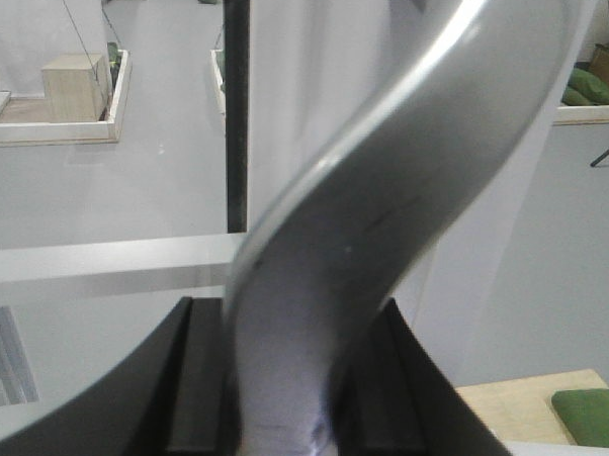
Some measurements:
Prompt: depth from camera for the surface at (498, 186)
Round it. Say it as you would aloud.
Response: twenty-three centimetres

Prompt: Distance of the surface at (493, 57) from the lens? Round it. Say it as you would aloud.
Response: six centimetres

Prompt: Not the pixel distance, the real one: how far is the surface at (498, 186) from the surface at (215, 403)? Round it. Say it as you would aloud.
Response: eighteen centimetres

Prompt: Am I right that the surface at (161, 348) is closer to the camera than the surface at (447, 174), or not? (Y/N)
Response: N

Prompt: What distance is the surface at (215, 403) from the camera at? Round it. Say it as you would aloud.
Response: eight centimetres

Prompt: What's the camera's distance to the surface at (289, 271)? Round it. Say it as you would aloud.
Response: seven centimetres

